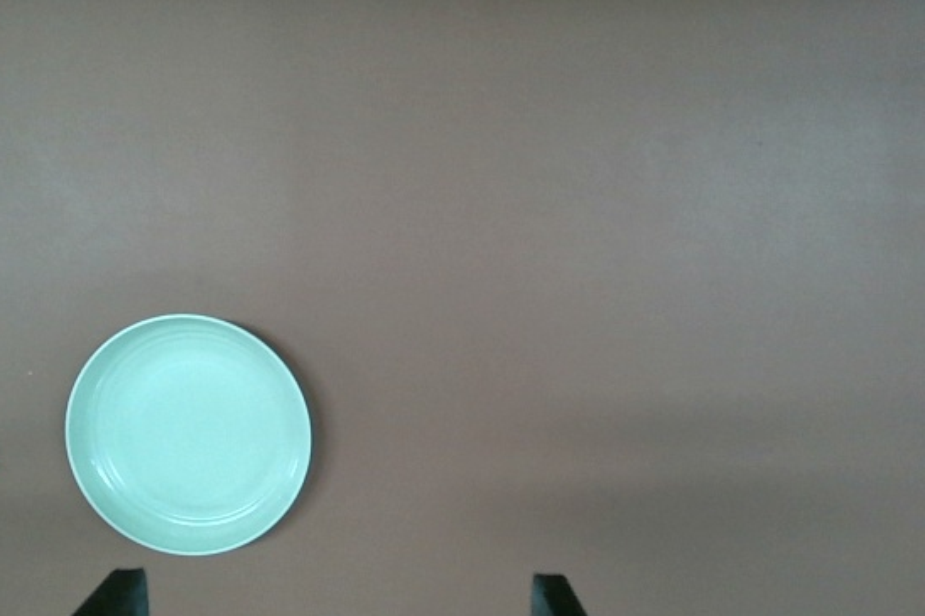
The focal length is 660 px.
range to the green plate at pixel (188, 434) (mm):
546
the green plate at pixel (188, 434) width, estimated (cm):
20.0
